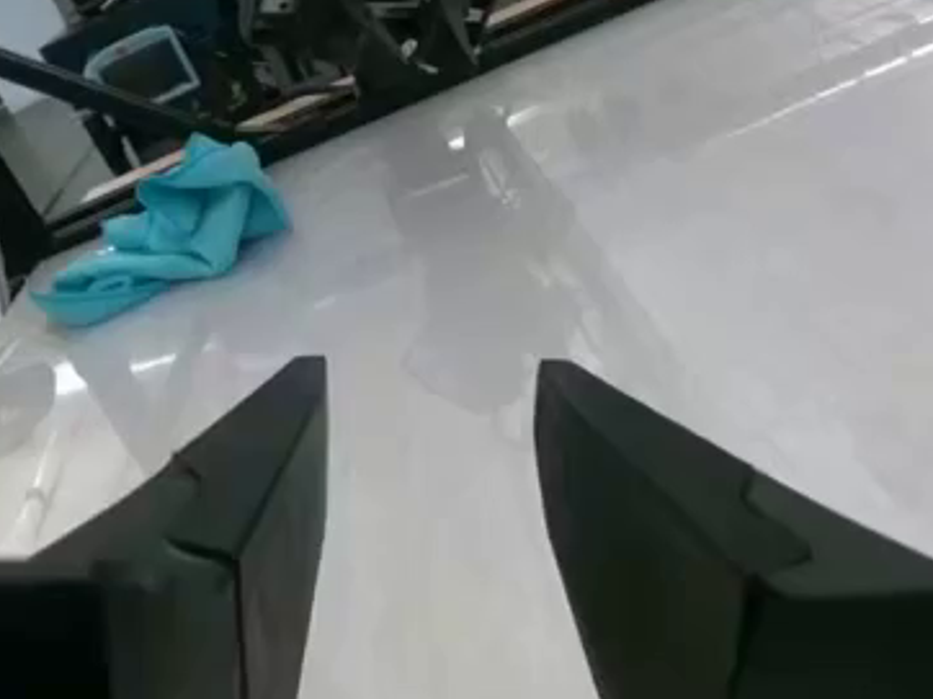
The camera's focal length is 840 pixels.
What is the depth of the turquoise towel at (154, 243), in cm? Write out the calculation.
Physical size ~ 18.4 cm
Edge pixels: (52, 316), (260, 168)
Apparent size = sqrt((260 - 52)**2 + (316 - 168)**2) = 255 px
Distance = focal length * physical size / apparent size = 840 * 18.4 / 255 = 60.6 cm
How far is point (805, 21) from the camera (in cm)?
54.4
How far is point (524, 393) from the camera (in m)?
0.344
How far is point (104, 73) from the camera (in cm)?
261.3
